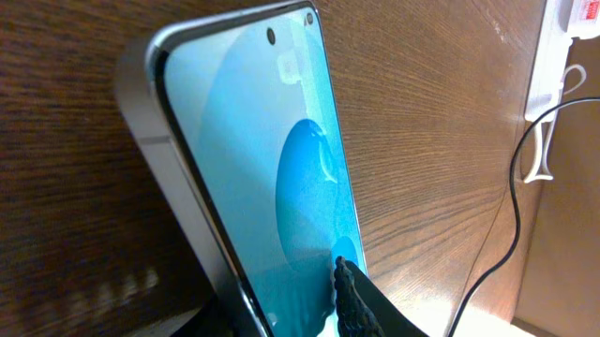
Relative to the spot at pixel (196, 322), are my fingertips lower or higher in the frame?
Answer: higher
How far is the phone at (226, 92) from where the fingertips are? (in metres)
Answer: ~0.063 m
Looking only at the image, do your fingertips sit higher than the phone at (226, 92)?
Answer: no
